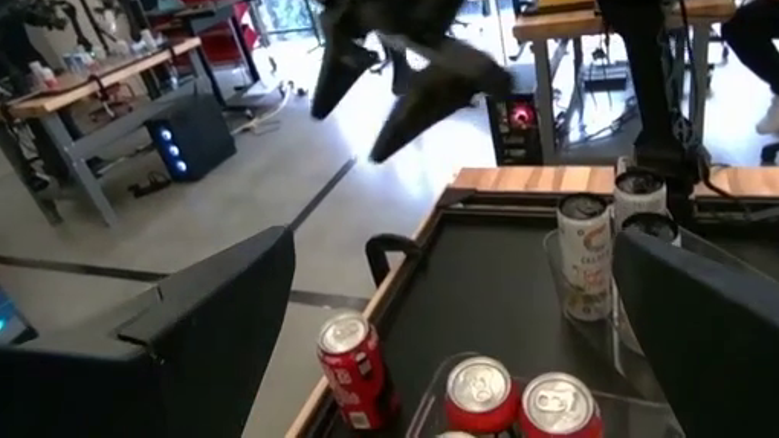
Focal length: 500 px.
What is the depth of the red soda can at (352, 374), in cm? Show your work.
Actual size ~ 5.9 cm
Edges: (328, 382), (383, 364)
Size in pixels = sqrt((383 - 328)**2 + (382 - 364)**2) = 58 px
Distance from the camera = focal length * actual size / size in pixels = 500 * 5.9 / 58 = 50.9 cm
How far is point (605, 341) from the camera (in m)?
0.58
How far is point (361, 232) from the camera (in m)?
2.30
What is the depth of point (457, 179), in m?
0.98
